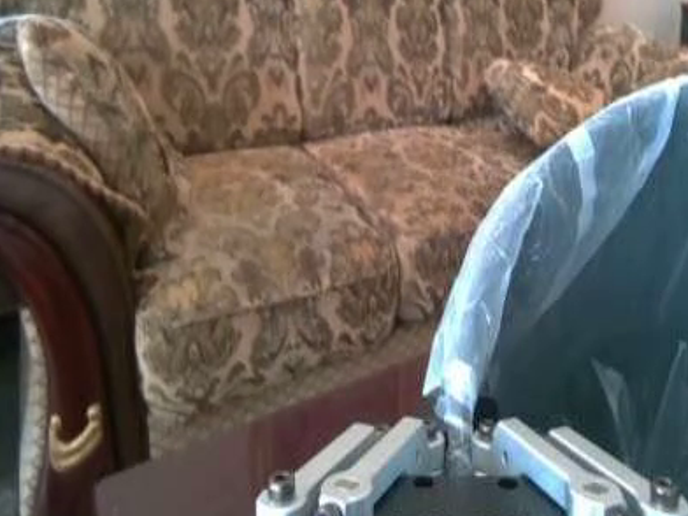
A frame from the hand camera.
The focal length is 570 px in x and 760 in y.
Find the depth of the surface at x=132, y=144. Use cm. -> Measured from the camera, the surface at x=132, y=144 is 111.9 centimetres away.
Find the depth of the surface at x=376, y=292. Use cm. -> Measured from the camera, the surface at x=376, y=292 is 122.0 centimetres away.
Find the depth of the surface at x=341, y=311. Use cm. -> Measured from the camera, the surface at x=341, y=311 is 118.9 centimetres away.
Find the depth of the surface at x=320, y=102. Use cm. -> Measured from the camera, the surface at x=320, y=102 is 170.0 centimetres away.
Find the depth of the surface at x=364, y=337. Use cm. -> Measured from the camera, the surface at x=364, y=337 is 123.8 centimetres away.
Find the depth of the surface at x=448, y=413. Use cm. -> Measured from the camera, the surface at x=448, y=413 is 19.5 centimetres away.
